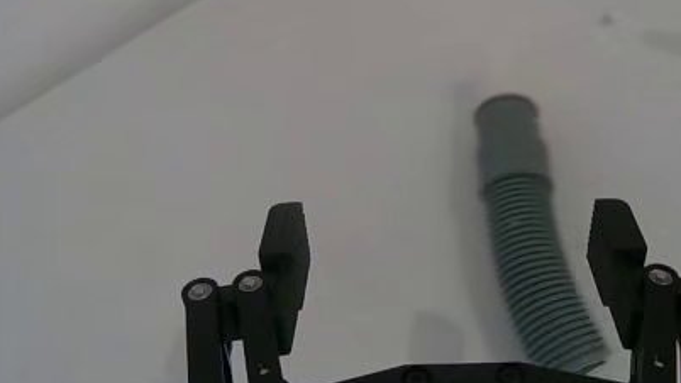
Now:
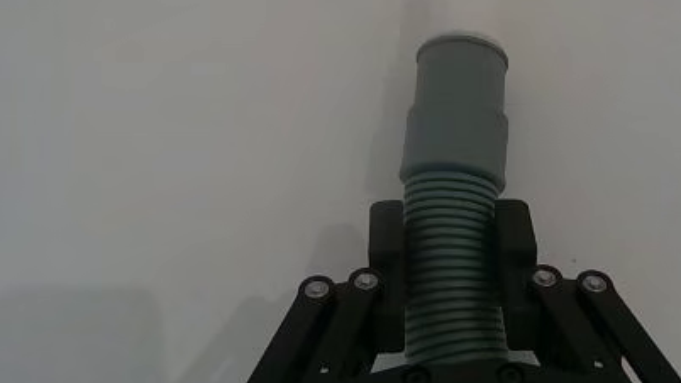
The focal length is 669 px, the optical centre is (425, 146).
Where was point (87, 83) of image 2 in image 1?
[209, 142]
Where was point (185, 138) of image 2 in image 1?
[281, 175]
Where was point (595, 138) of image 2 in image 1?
[570, 162]
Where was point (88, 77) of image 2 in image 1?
[210, 138]
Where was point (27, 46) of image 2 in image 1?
[165, 120]
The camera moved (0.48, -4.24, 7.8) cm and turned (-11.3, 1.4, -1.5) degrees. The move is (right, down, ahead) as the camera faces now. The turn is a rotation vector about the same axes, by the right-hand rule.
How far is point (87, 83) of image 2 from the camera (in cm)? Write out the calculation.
In image 1: (209, 142)
Lens distortion: small
Without the rotation = (209, 142) rotated by (11.3, -1.4, 1.5) degrees = (188, 1)
Shift in x = 188 - 87 = 101 px
Pixels from centre = 188 - 425 = -237 px
Depth = (focal length × move right - pixels from centre × move ahead) / shift = (669 × 0.48 - (-237) × 7.8) / 101 = (321.12 - (-1848.6)) / 101 = 2169.72 / 101 = 21.5 cm
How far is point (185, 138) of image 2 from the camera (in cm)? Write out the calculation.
In image 1: (281, 175)
Lens distortion: small
Without the rotation = (281, 175) rotated by (11.3, -1.4, 1.5) degrees = (263, 38)
Shift in y = 38 - 138 = -100 px
Pixels from centre = 38 - 146 = -108 px
Depth = (focal length × move down - pixels from centre × move ahead) / shift = (669 × (-4.24) - (-108) × 7.8) / (-100) = (-2836.56 - (-842.4)) / (-100) = -1994.16 / (-100) = 19.9 cm
